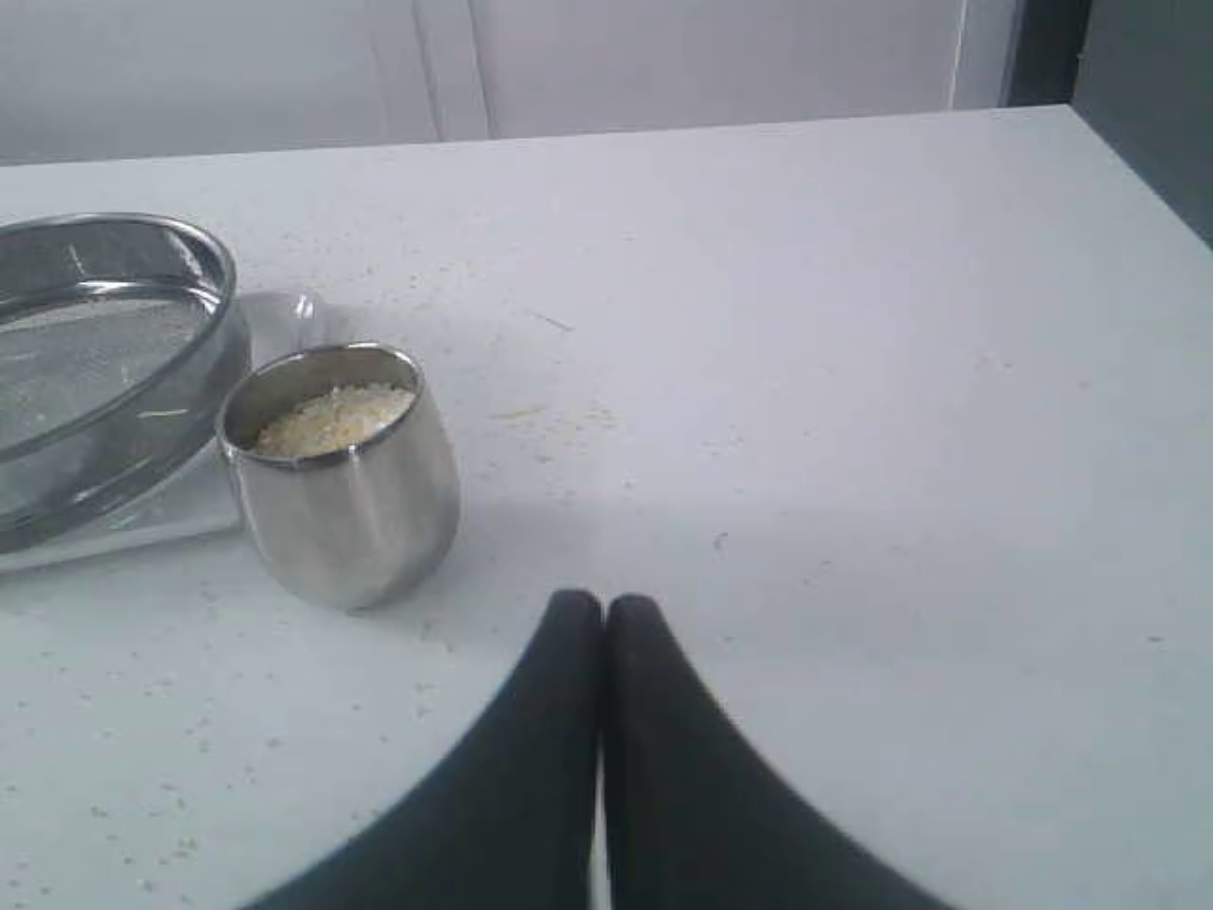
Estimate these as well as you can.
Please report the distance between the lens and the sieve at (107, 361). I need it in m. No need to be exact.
approximately 0.49 metres
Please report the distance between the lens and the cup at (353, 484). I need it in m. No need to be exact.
approximately 0.30 metres
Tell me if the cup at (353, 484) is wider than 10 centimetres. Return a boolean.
false
